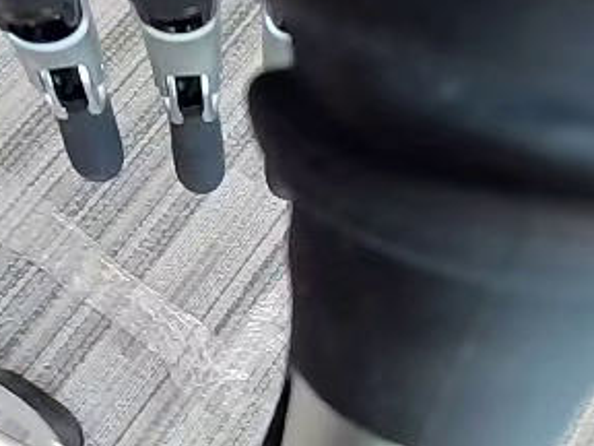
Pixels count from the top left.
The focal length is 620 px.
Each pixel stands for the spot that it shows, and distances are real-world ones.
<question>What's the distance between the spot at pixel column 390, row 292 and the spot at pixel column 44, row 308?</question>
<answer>I get 0.533 metres.</answer>
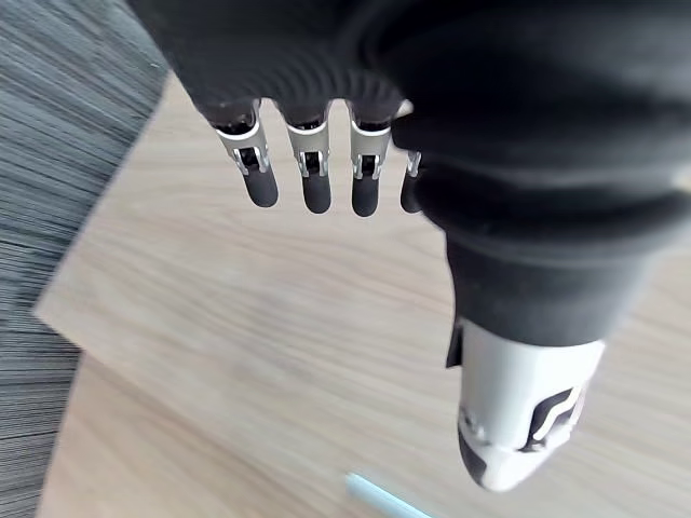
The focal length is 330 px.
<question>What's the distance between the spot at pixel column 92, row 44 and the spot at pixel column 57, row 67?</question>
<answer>I get 0.072 metres.</answer>
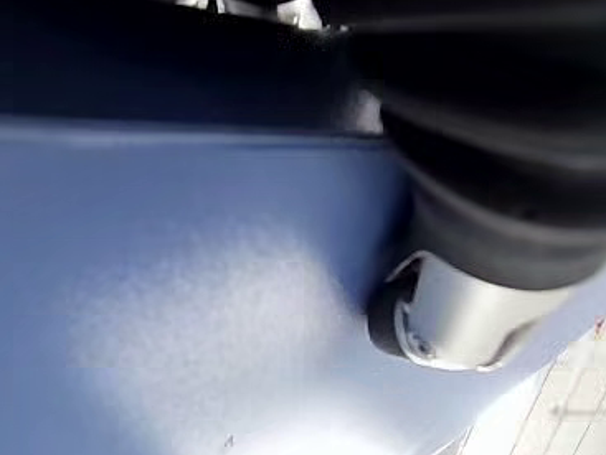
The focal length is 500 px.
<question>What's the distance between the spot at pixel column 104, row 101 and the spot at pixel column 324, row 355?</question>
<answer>I get 0.065 metres.</answer>
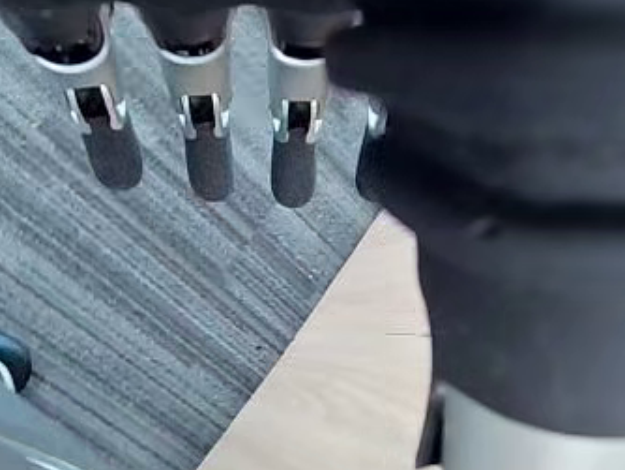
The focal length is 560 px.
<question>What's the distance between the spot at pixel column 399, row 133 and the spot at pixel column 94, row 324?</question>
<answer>I get 0.576 metres.</answer>
